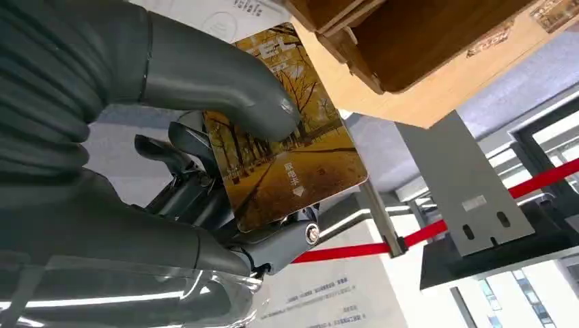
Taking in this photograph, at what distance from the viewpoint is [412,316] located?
2.724 m

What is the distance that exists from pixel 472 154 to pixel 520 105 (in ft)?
6.756

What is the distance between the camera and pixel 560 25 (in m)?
0.396

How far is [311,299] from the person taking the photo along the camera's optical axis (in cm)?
361.0

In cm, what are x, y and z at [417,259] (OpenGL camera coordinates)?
(139.8, -102.4, -323.1)

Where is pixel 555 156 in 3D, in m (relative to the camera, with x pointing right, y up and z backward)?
(2.541, 0.090, -2.802)

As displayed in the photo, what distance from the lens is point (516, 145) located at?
282.1 cm

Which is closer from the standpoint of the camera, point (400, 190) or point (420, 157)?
point (420, 157)

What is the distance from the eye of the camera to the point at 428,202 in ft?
11.966

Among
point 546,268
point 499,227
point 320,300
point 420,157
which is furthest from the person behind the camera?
point 320,300

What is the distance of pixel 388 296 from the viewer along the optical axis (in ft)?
9.202

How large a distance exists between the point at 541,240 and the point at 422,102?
0.611 meters

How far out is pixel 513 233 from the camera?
0.809m

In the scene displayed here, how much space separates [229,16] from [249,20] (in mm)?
16

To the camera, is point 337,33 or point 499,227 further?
point 499,227

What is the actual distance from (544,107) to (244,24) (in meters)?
3.200

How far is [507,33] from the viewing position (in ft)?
1.232

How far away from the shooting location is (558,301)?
105.22 inches

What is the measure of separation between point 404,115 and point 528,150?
3.064m

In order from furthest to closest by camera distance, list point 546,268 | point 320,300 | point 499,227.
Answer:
1. point 320,300
2. point 546,268
3. point 499,227

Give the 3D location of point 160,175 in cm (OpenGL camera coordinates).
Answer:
(-78.7, -5.9, -179.1)

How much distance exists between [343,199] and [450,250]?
7.757ft

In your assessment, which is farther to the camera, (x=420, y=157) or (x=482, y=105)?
(x=482, y=105)
